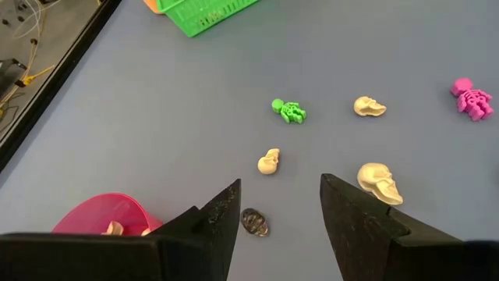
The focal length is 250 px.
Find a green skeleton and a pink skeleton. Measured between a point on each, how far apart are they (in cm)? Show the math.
Green skeleton: pixel (293, 114), depth ≈ 23.2 cm
Pink skeleton: pixel (473, 98), depth ≈ 18.6 cm
Gap in the image plane ≈ 12.7 cm
Depth gap = 23.2 - 18.6 = 4.6 cm
Total distance = √(gap in the image plane² + depth gap²) = √(12.7² + 4.6²) = 13.5 cm
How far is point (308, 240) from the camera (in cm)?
18.6
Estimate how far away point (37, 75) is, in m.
2.312
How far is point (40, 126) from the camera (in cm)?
38.1
